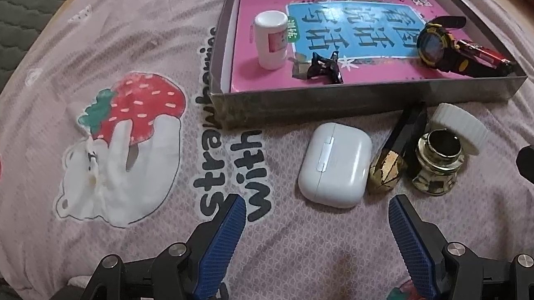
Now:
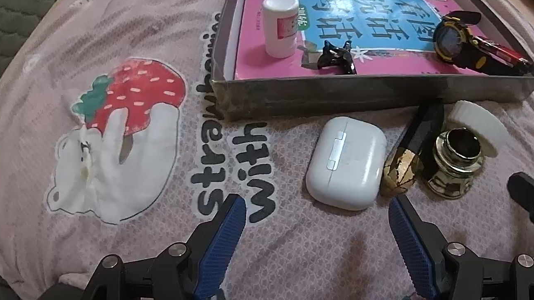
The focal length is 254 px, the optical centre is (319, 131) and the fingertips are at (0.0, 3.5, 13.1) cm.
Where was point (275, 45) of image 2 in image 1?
[267, 58]
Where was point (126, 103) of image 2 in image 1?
[130, 115]
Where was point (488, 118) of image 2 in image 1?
[468, 118]
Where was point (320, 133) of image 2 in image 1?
[310, 138]
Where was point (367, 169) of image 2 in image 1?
[354, 170]
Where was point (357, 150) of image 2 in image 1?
[345, 152]
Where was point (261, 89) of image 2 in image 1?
[256, 100]
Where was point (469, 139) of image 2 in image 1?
[450, 139]
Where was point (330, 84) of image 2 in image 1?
[318, 93]
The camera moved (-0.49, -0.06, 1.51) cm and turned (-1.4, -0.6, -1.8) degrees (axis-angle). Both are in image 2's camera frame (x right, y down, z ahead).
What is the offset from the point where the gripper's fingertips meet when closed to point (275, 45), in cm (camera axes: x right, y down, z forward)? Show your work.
Same point in image 1: (267, 58)
Lens distortion: small
Corrected for the turn = (267, 58) rotated by (1.4, 0.6, 1.8) degrees = (272, 50)
Parallax in y = 50 − 45 = 5 px, too small to triangulate
Depth ≈ 18.7 cm
Right of the camera ≈ -3.5 cm
Down from the camera ≈ -6.7 cm
Offset = (right, down, depth) − fingertips = (-3.5, -6.7, 18.7) − (0.0, 3.5, 13.1) = (-3.5, -10.2, 5.6) cm
Between the fingers? no
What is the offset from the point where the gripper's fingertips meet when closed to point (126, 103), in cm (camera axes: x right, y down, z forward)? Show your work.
Same point in image 1: (130, 115)
Lens distortion: too large to triangulate
Depth ≈ 16.0 cm
Right of the camera ≈ -15.4 cm
Down from the camera ≈ -2.2 cm
Offset = (right, down, depth) − fingertips = (-15.4, -2.2, 16.0) − (0.0, 3.5, 13.1) = (-15.4, -5.7, 2.9) cm
Between the fingers? no
